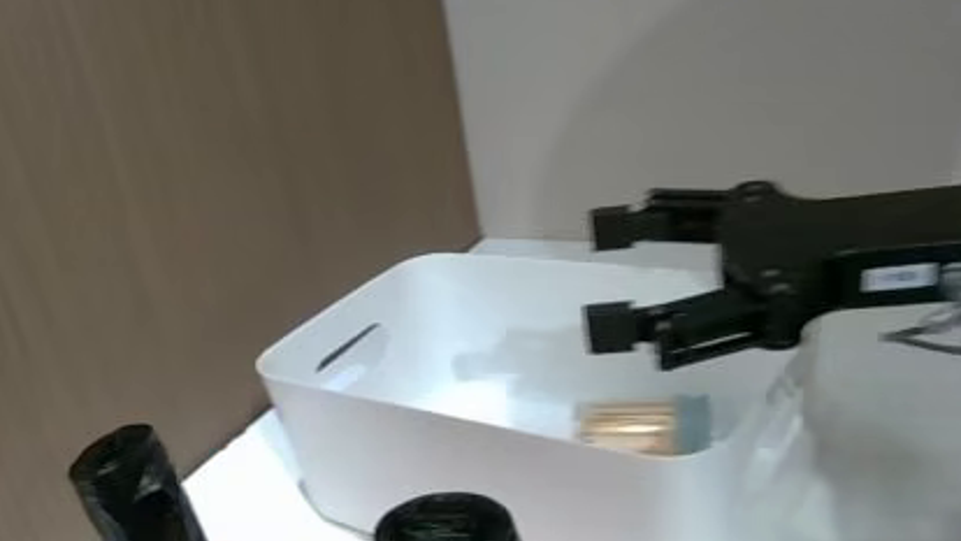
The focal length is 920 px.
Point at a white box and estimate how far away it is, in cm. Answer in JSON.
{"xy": [442, 381], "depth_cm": 70.4}
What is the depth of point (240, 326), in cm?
72.5
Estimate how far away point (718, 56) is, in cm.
79.8
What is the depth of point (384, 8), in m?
0.844
